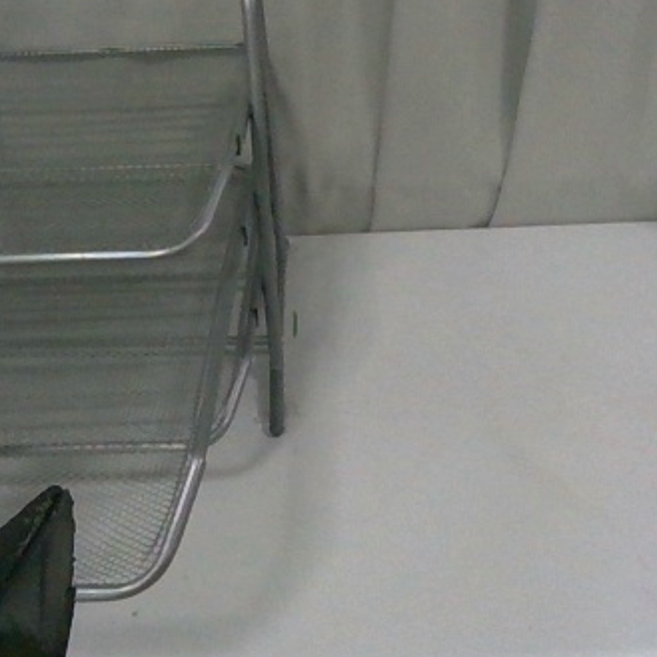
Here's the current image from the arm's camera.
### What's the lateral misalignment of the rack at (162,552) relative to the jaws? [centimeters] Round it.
6 cm to the left

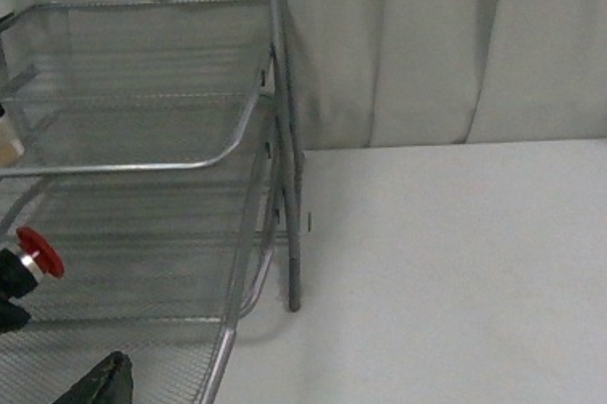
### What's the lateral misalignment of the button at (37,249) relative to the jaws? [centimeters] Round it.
17 cm to the left

